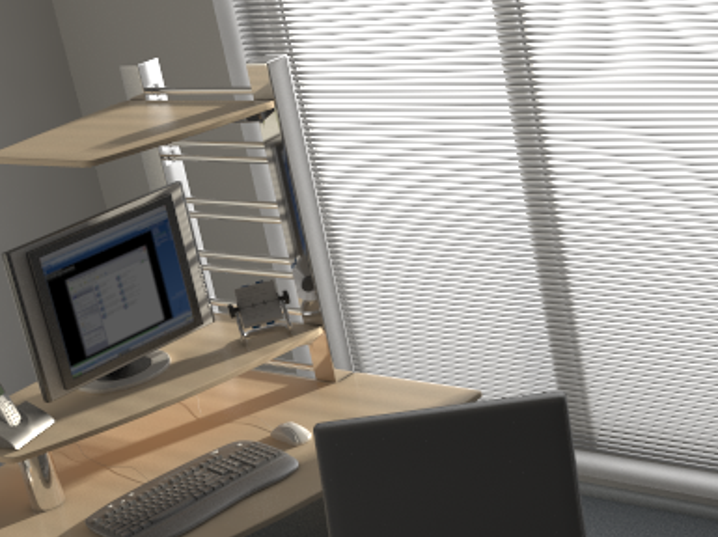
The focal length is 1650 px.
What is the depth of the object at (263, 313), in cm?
413.8
